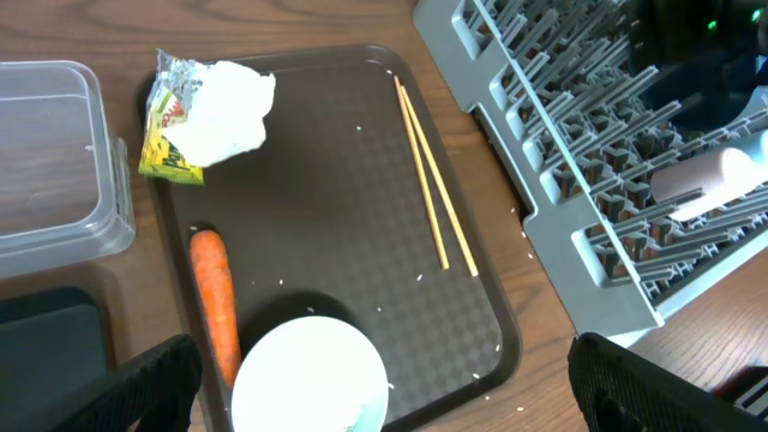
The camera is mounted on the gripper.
**How would the gripper need to translate, in its own coordinates, for its tips to touch the white bowl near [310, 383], in inches?**
left by 2.6; down by 8.0; forward by 6.5

**The distance from the gripper fingertips to the carrot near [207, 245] is what, in inches?**
11.1

